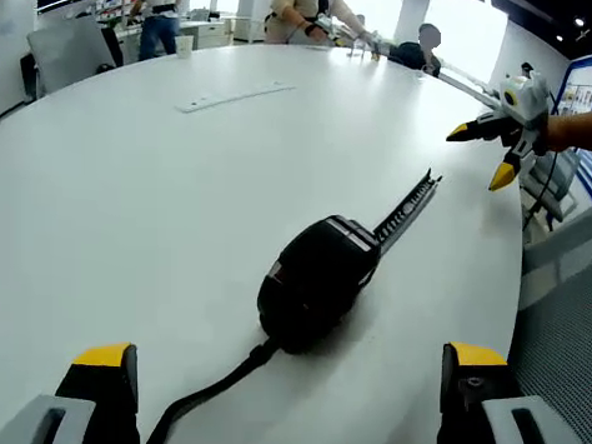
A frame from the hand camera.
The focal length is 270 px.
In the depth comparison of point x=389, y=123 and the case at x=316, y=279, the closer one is the case at x=316, y=279.
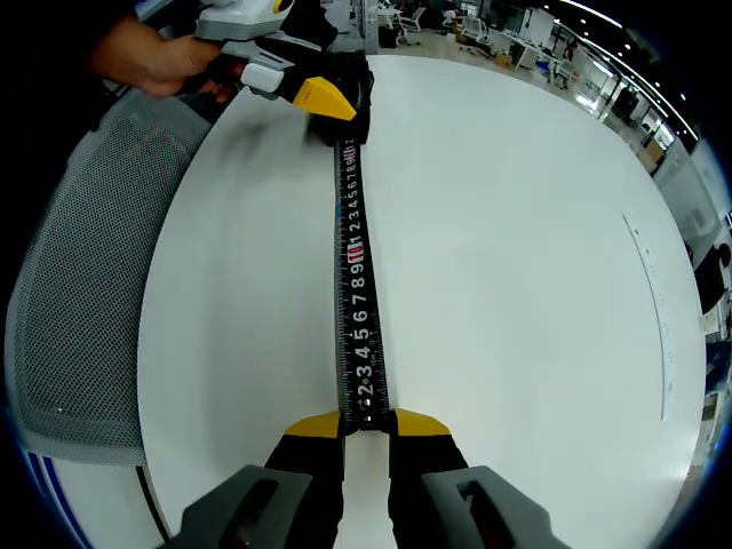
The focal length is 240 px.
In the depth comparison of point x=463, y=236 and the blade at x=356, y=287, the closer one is the blade at x=356, y=287.
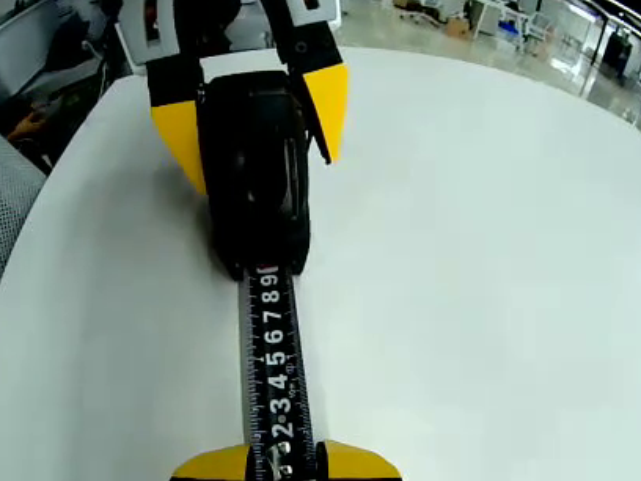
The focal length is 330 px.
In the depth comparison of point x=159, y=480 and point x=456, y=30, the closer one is point x=159, y=480.
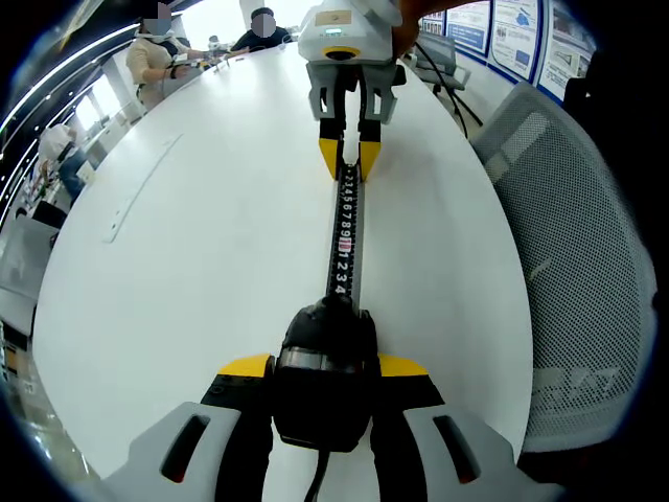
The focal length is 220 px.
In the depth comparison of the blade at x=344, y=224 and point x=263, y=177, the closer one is the blade at x=344, y=224.
